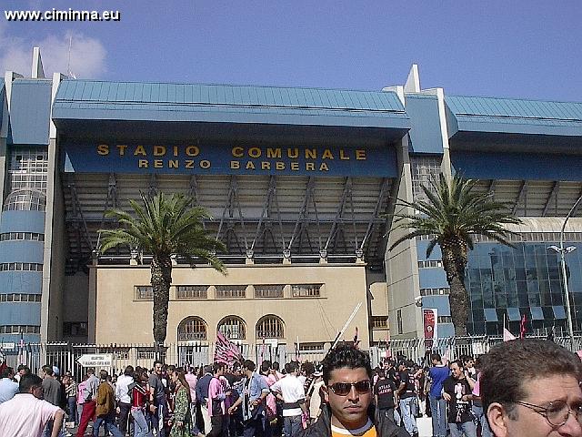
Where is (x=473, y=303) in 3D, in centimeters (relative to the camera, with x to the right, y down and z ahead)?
(1230, 574, 4628)

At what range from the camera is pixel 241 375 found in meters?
16.6

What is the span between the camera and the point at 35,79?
43.3 meters

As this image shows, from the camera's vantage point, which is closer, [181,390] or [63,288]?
[181,390]

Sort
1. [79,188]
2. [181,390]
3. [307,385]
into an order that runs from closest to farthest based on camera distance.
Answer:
1. [181,390]
2. [307,385]
3. [79,188]

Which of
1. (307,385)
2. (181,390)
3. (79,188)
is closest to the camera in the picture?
(181,390)

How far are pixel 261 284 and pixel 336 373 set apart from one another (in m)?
43.4

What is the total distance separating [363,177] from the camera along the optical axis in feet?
155

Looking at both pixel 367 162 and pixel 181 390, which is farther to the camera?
pixel 367 162

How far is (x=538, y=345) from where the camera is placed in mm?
2217

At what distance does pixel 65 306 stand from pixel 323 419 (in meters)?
47.0

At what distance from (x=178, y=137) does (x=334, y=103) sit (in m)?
10.4

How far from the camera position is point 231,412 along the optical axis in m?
14.3

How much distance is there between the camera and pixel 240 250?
2000 inches

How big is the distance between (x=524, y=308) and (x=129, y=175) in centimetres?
2797

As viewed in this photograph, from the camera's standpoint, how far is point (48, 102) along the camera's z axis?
4322cm

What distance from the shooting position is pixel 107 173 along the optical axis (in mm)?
44125

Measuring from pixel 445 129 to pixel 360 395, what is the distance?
45015 mm

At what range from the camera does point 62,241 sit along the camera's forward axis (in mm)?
46281

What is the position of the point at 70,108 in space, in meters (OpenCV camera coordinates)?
(-13.22, -6.57, 41.12)

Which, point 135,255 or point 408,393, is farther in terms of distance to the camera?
point 135,255

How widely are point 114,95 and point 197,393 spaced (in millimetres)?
32131

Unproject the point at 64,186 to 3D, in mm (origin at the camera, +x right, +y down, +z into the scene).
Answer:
(-14928, -2124, 45125)
